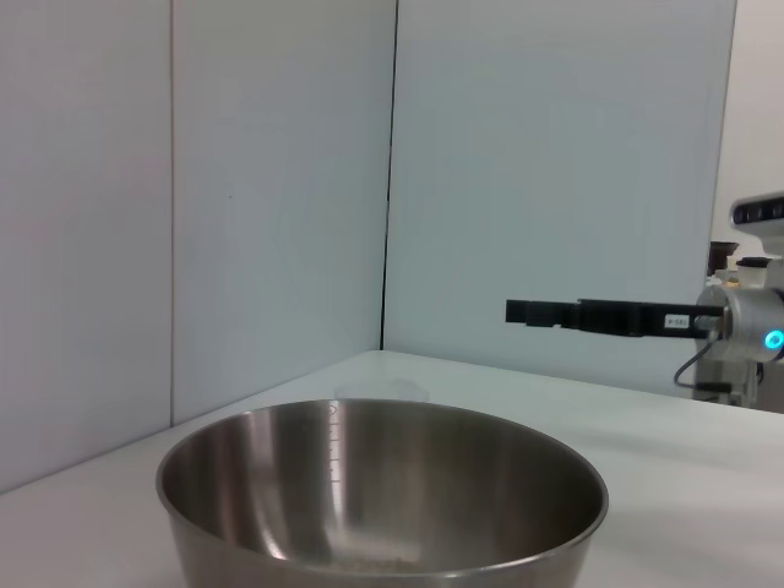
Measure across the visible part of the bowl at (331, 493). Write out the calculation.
Real size ≈ 21.3 cm
Edge pixels: (158, 493), (606, 493)
Size in pixels = 606 - 158 = 448 px
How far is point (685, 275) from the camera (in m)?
0.877
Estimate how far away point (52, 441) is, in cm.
55.7
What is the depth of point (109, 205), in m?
0.587
